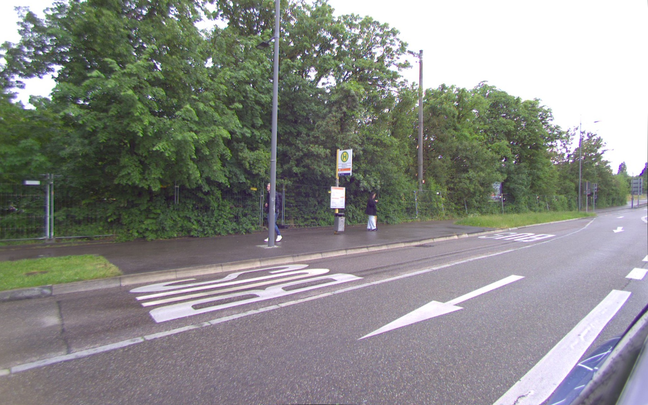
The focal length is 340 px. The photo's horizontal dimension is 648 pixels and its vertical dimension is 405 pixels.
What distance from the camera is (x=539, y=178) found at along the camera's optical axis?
36.2 metres

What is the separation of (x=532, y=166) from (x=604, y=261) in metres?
29.9

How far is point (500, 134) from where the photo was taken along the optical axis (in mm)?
32583

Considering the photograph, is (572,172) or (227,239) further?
(572,172)

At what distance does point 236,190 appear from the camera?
13.4 m

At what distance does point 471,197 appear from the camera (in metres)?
26.6

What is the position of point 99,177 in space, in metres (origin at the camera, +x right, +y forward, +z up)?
(-6.51, 9.89, 0.62)

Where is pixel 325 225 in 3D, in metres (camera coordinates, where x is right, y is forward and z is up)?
(0.29, 16.25, -1.27)

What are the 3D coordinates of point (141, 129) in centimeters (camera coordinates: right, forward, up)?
(-512, 964, 191)

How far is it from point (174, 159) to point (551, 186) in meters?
43.0

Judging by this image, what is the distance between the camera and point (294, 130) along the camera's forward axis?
15795mm

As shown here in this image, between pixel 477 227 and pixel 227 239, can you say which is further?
pixel 477 227

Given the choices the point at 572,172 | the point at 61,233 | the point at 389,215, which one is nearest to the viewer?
the point at 61,233

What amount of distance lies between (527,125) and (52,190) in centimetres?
3816

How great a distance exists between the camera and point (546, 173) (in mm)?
35140

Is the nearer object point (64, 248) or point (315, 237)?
point (64, 248)

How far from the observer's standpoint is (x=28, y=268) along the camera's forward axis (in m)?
6.65

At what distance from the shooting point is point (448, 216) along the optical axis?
942 inches

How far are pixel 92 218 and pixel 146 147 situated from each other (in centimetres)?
323

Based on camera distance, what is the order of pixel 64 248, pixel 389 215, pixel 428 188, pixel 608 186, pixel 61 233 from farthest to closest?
pixel 608 186 > pixel 428 188 > pixel 389 215 > pixel 61 233 > pixel 64 248

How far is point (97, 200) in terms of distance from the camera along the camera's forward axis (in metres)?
12.3

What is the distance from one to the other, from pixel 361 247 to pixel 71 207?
895 centimetres

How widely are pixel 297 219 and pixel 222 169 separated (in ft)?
15.9
